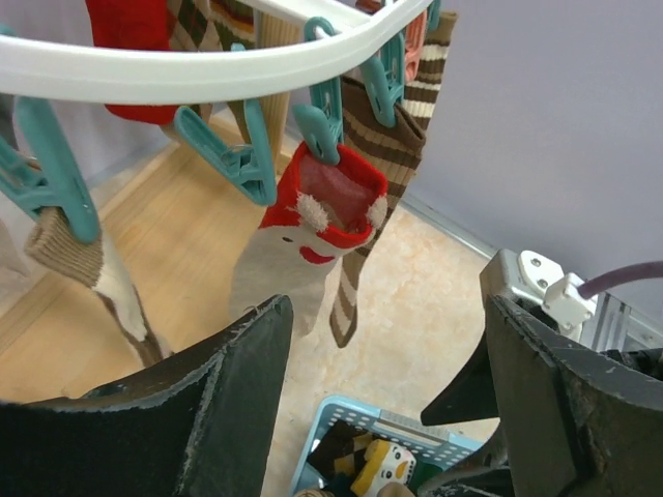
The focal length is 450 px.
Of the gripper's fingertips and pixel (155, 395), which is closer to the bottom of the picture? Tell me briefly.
Pixel (155, 395) is nearer the bottom of the picture than the gripper's fingertips.
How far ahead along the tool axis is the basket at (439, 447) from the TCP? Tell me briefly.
Still 7.1cm.
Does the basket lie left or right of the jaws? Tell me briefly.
Right, as far as I can tell.
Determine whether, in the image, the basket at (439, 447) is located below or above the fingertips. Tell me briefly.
In the image, the basket at (439, 447) is below the fingertips.
